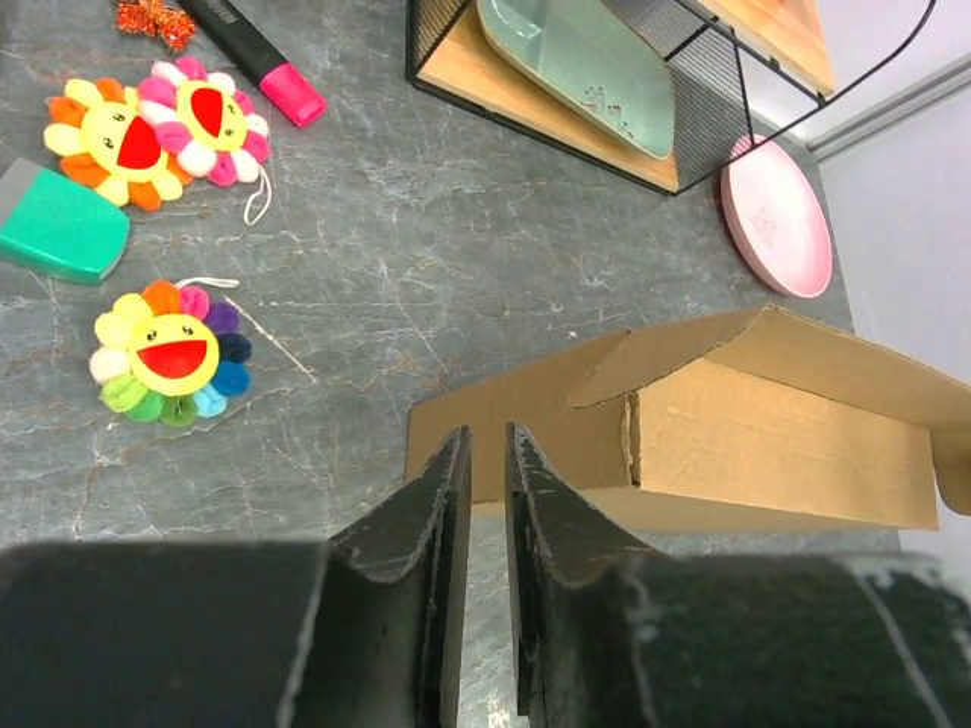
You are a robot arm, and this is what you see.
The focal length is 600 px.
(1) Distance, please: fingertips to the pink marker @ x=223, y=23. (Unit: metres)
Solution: 0.337 m
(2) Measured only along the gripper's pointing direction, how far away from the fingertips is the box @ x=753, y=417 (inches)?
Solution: 2.7 in
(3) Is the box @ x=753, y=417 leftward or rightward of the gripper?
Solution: Right
